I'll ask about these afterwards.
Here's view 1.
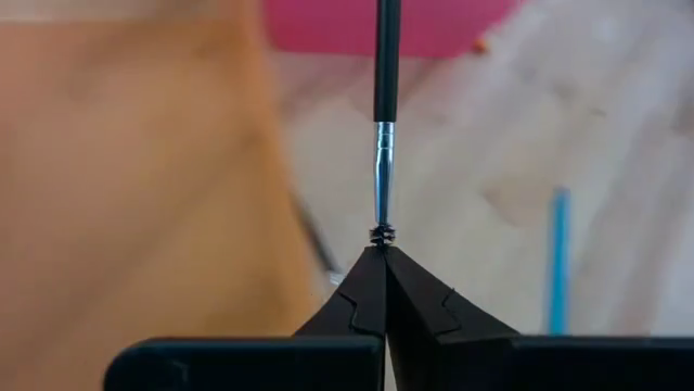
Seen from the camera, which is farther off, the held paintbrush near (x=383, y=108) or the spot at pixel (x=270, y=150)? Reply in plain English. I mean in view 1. The spot at pixel (x=270, y=150) is farther.
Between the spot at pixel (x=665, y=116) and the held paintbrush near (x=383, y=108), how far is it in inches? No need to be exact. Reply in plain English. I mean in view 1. Just about 15in.
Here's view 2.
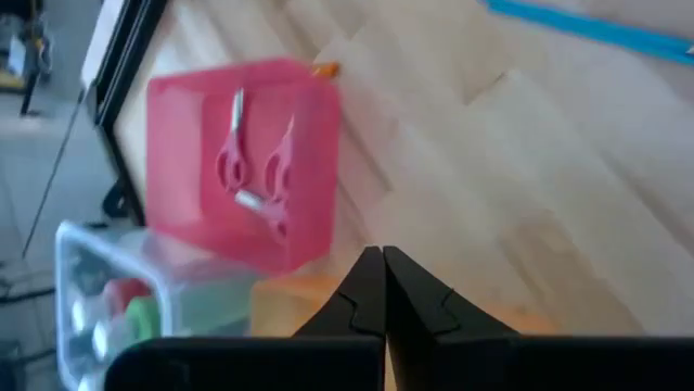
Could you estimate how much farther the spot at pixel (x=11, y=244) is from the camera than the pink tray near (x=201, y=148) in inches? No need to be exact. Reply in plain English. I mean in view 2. 129in behind.
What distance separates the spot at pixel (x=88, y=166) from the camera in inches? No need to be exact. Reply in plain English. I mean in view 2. It's about 116in away.
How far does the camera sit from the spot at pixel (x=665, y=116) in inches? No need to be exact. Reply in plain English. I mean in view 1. Approximately 14in.
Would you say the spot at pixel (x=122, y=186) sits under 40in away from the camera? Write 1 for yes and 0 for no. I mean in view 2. 1
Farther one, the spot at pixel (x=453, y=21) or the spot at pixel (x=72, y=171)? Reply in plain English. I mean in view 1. The spot at pixel (x=453, y=21), I'd say.
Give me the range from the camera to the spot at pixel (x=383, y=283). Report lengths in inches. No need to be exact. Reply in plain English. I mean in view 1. Roughly 3in.
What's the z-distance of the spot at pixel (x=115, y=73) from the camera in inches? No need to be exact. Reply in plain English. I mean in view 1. About 9in from the camera.
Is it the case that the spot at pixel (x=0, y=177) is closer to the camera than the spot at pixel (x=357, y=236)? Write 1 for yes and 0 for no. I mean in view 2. 0
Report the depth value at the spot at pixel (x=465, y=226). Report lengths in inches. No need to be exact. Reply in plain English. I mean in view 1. Estimated at 10in.
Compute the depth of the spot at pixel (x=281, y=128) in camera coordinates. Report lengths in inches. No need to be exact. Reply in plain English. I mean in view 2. The depth is 15in.
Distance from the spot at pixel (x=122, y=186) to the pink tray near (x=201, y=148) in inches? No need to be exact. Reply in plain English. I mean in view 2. Just about 9in.
